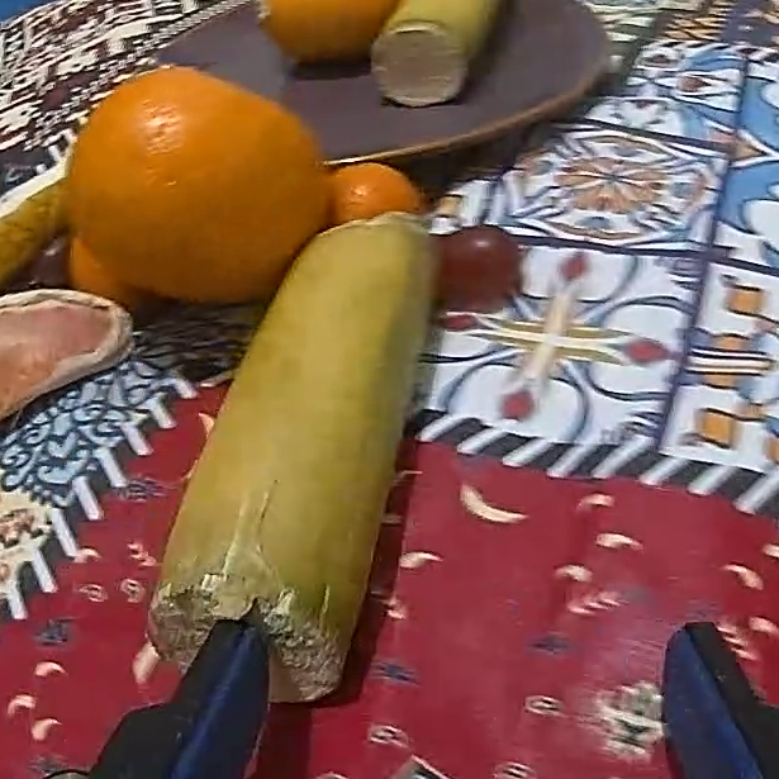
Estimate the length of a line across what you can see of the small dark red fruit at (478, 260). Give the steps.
Real size ≈ 2.1 cm
Endpoints: (478, 227), (480, 311)
Apparent size = sqrt((480 - 478)^2 + (311 - 227)^2) = 84 px
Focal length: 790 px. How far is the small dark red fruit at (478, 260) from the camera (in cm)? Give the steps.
Distance = focal length * real size / apparent size = 790 * 2.1 / 84 = 19.8 cm
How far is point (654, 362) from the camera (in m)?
0.18
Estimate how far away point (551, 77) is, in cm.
24.9
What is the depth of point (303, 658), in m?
0.12
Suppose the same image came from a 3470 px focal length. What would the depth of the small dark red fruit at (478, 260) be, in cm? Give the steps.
Distance = focal length * real size / apparent size = 3470 * 2.1 / 84 = 86.8 cm
